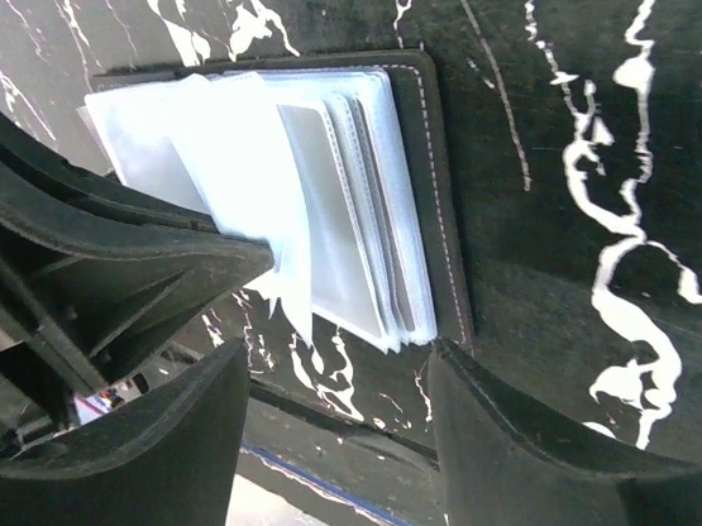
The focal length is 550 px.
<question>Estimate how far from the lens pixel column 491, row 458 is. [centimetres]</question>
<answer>around 8 cm</answer>
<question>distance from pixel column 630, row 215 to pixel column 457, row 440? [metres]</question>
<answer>around 0.07 m</answer>
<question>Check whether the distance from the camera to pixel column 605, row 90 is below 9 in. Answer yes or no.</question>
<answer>yes</answer>
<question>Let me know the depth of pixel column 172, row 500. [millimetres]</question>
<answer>around 82 mm</answer>
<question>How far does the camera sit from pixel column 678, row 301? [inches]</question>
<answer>around 6 in</answer>
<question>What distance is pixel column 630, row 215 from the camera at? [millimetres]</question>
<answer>around 139 mm</answer>
